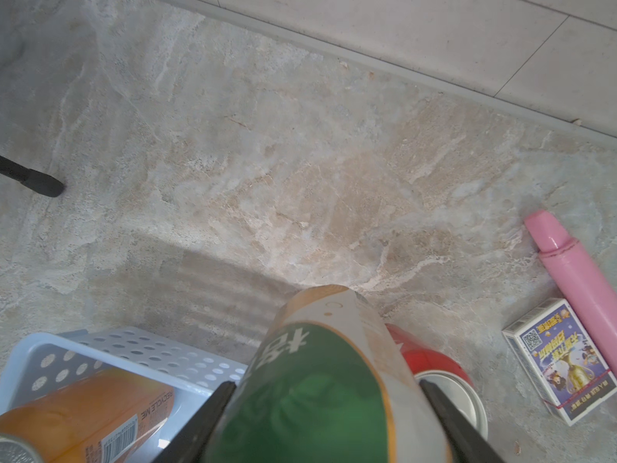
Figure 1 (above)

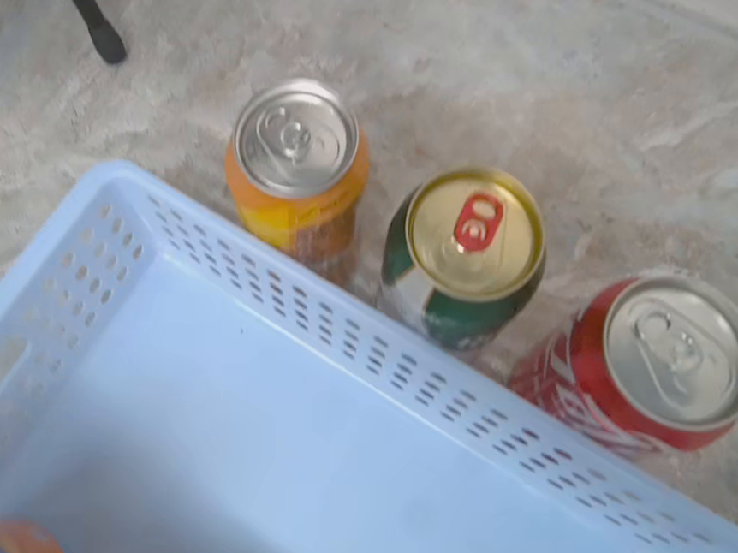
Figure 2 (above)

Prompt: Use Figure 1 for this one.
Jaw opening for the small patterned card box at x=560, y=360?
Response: roughly 65mm

